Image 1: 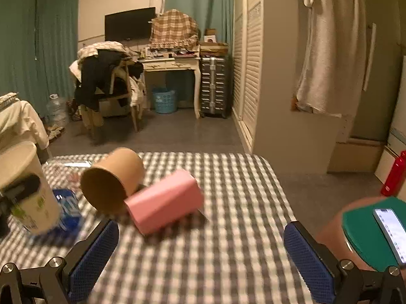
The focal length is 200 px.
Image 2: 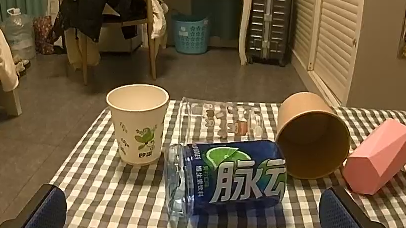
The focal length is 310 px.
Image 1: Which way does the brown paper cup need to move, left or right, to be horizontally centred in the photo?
right
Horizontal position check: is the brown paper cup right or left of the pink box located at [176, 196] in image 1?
left
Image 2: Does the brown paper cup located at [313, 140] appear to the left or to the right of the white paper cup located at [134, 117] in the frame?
right
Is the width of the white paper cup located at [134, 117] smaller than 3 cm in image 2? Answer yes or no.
no
